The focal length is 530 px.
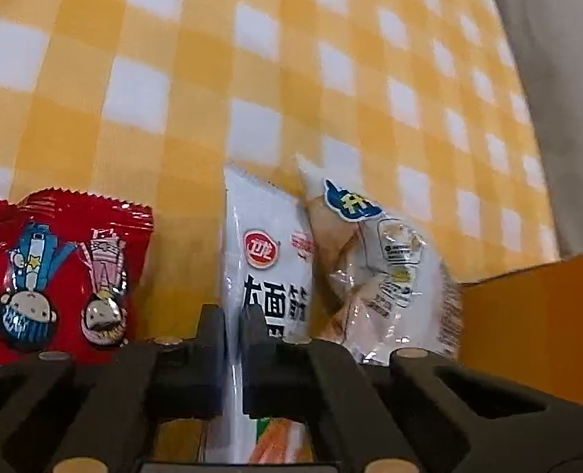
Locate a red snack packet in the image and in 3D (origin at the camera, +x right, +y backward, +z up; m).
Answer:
[8,280], at (-0.080, -0.135, -0.014)

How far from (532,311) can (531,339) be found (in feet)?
0.04

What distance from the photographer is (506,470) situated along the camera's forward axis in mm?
62

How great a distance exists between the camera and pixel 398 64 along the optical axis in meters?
0.33

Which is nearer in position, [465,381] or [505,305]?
[465,381]

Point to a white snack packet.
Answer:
(267, 257)

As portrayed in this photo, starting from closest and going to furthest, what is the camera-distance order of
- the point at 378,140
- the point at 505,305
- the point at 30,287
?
the point at 30,287
the point at 505,305
the point at 378,140

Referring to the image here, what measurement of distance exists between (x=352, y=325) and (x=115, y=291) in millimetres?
92

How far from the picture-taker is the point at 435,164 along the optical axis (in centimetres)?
32.6

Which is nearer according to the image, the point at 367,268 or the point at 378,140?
the point at 367,268

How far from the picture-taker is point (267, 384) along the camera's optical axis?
0.333ft

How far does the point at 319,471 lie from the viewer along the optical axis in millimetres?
64

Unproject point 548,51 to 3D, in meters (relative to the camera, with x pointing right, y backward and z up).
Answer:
(0.370, -0.652, 0.250)

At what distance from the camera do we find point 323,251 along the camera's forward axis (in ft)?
0.69

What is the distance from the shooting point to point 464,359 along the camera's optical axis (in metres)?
0.24

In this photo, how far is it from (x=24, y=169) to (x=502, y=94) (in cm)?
39.4

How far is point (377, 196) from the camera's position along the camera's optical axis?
0.28 m

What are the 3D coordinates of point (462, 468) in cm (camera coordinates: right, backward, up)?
(2.3, -6.3, -3.1)

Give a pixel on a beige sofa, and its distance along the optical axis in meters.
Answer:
(555,59), 0.648 meters

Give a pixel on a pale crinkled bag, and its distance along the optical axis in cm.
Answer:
(383, 271), 21.0 cm

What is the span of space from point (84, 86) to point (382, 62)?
0.20 metres
